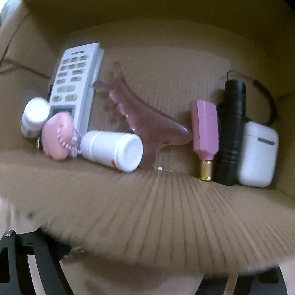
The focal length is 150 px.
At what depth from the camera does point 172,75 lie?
0.358 ft

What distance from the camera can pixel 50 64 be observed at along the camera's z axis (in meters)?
0.124

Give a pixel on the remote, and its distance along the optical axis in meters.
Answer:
(77, 79), 0.104 meters

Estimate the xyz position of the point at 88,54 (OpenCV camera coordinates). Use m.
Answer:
(-0.050, -0.085, 0.102)

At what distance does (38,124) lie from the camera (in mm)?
89

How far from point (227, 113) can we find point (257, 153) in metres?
0.040

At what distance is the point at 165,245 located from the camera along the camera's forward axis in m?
0.037

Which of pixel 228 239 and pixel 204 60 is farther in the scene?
pixel 204 60

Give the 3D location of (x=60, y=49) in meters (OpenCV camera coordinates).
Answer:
(-0.106, -0.131, 0.129)

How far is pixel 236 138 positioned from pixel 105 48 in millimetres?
147

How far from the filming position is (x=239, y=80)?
3.88 inches

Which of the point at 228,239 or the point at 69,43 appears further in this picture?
the point at 69,43

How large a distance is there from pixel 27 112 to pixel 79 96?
44 millimetres

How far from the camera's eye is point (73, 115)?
105mm

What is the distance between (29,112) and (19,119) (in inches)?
1.69

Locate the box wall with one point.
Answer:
(136, 208)

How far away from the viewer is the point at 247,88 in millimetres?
99

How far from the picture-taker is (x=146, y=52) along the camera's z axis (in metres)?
0.112
